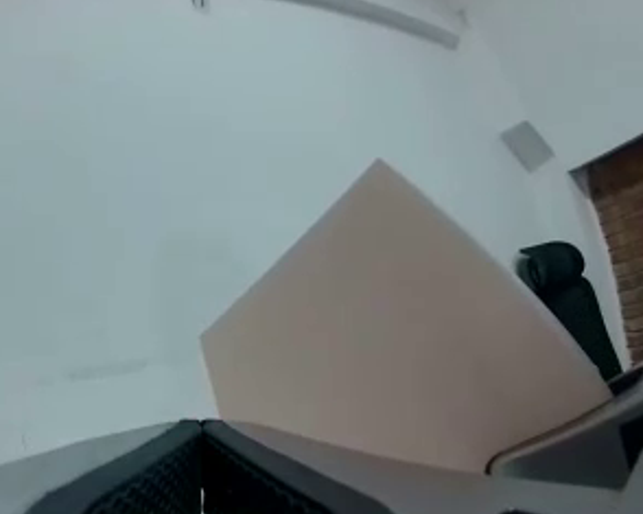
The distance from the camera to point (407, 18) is 1.32 m.
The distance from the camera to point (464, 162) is 1.23 m.
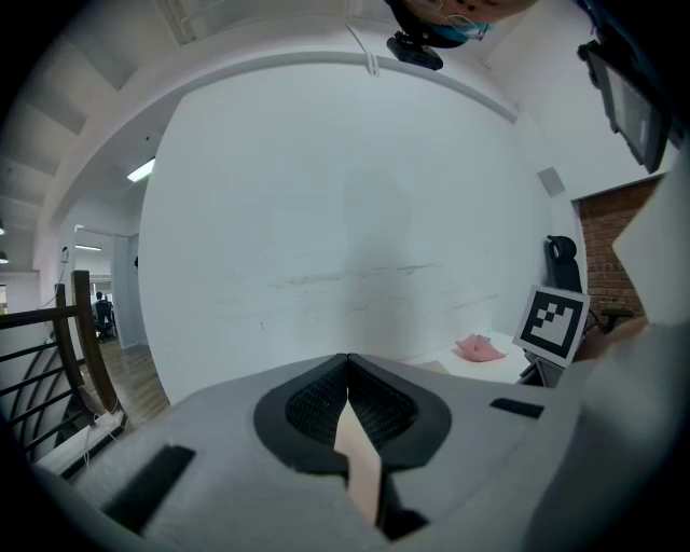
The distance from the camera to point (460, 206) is 0.51 m.
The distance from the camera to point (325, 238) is 0.45 m.
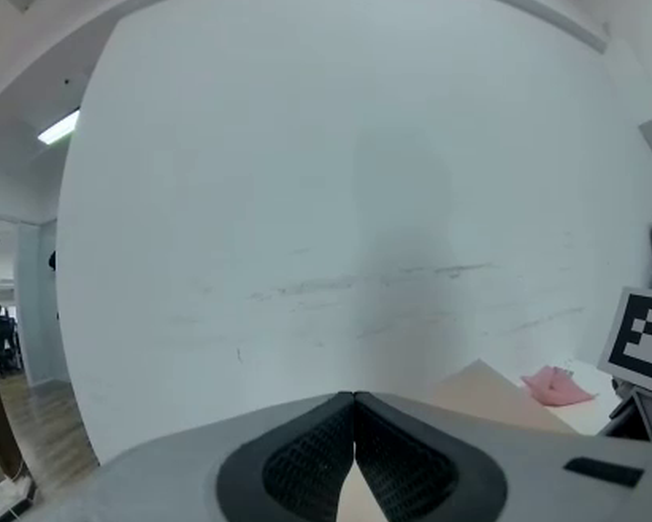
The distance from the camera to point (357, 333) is 0.45 m.
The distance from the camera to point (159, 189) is 0.48 m.
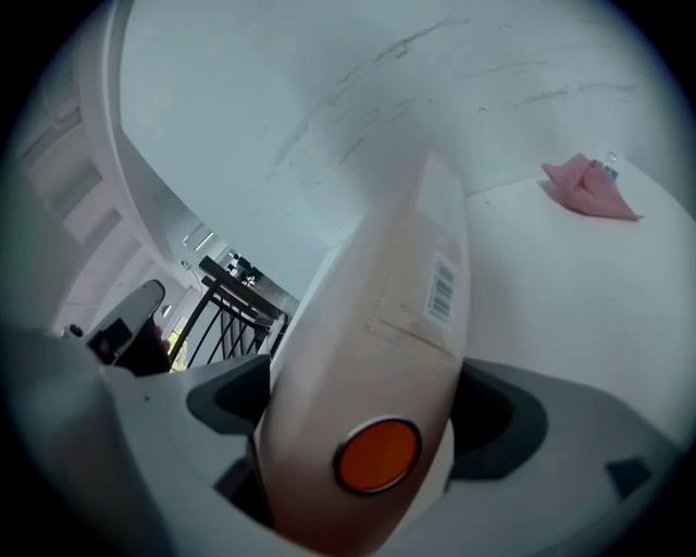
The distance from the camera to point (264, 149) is 0.32 m.
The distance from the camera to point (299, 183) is 0.37 m.
